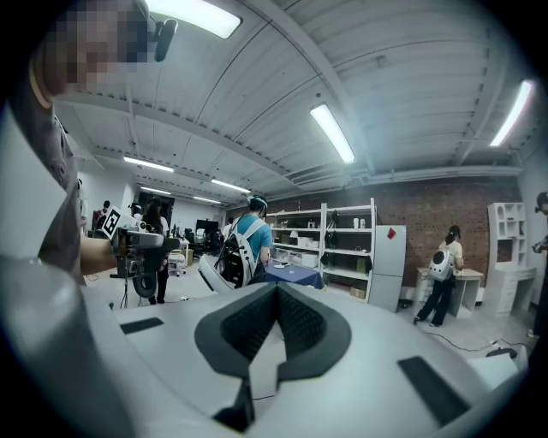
Going straight from the surface at x=300, y=248 to the surface at x=295, y=198 covers 1.78 m.
Of the surface at x=268, y=163 and the surface at x=193, y=180, the one with the larger depth is the surface at x=193, y=180.
Between the surface at x=295, y=198 and the surface at x=360, y=287, the one lying at greater depth is the surface at x=295, y=198.
The camera's distance to the surface at x=383, y=232 comes out to 1.85 m.
The photo places the surface at x=300, y=248 at a depth of 3.00 m.
